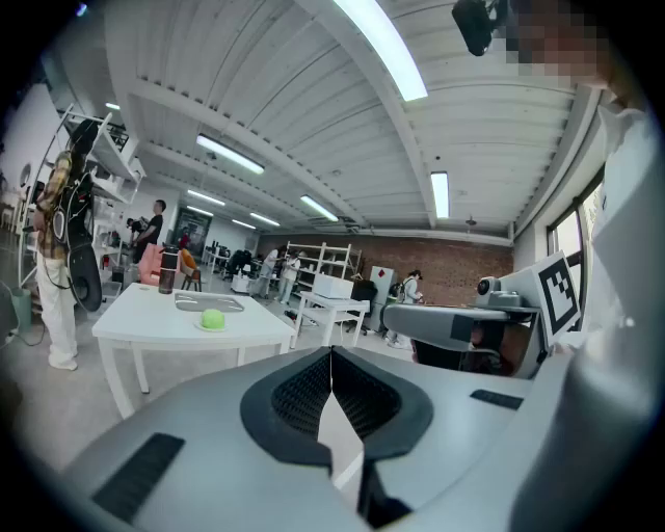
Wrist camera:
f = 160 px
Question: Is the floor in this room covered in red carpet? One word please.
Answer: No

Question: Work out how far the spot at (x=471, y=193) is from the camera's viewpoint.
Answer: 6.5 feet

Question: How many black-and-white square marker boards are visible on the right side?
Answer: Just one

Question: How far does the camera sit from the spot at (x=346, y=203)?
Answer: 12.1 feet

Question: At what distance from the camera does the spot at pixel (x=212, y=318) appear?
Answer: 1.7 feet

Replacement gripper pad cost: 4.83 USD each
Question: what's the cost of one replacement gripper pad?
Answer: 4.83 USD

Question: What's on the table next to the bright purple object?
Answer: The bright object on the table is green, not purple, and there's a tray and a dark bottle by it.

